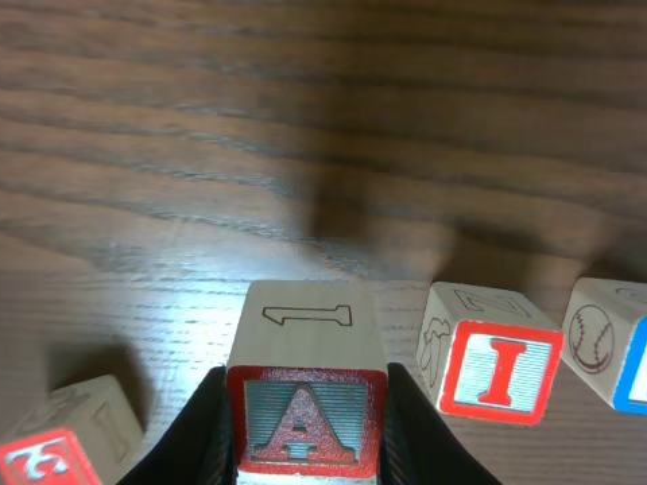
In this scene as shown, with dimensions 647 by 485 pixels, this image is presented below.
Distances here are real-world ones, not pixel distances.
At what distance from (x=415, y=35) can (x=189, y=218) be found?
0.294 feet

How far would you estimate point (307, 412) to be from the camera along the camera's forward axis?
0.081m

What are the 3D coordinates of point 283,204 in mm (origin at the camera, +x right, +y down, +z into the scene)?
(-13, -12, 141)

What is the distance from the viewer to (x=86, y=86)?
0.432 feet

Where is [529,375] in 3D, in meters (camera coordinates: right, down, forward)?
(0.056, 0.036, 0.122)

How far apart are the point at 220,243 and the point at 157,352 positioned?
0.158 ft

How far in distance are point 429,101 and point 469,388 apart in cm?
8.4

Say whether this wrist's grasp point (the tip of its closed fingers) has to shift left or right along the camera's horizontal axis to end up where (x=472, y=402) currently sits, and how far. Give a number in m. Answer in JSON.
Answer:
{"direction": "right", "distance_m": 0.047}

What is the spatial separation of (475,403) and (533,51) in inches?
4.03

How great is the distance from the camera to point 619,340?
4.83 inches

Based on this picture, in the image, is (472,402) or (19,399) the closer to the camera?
(472,402)

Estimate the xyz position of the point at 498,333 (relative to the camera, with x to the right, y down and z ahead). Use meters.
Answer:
(0.046, 0.024, 0.119)

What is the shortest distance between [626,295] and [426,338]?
0.191 feet

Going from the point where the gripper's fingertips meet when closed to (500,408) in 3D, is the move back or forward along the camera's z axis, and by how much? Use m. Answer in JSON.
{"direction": "forward", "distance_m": 0.029}

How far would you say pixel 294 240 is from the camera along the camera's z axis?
0.472 feet

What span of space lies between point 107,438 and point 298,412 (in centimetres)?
9.5

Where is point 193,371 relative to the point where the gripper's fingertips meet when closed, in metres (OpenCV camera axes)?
(-0.042, 0.012, 0.062)

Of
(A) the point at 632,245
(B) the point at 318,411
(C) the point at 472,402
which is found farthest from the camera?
(A) the point at 632,245

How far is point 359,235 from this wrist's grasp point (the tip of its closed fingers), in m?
0.063

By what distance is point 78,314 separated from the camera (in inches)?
5.95

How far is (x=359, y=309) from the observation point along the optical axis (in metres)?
0.097

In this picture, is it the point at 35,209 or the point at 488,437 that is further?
the point at 488,437

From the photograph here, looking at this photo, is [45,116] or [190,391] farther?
[190,391]

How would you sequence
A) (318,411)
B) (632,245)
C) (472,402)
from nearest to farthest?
1. (318,411)
2. (472,402)
3. (632,245)

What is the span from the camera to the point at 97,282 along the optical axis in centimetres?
14.8

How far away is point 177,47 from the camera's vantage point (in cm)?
12.9

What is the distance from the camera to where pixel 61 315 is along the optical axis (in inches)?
5.96
